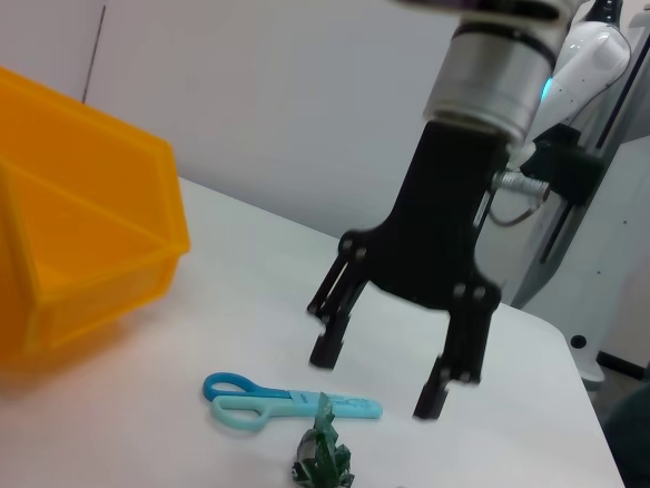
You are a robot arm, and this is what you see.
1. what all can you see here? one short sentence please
there's an orange bin, blue scissors, a jagged green object and a black gripper over a white table, with another robot arm behind.
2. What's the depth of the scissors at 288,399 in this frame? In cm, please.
42.7
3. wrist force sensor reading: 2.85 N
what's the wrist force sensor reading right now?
2.85 N
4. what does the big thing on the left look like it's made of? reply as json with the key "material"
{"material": "plastic"}
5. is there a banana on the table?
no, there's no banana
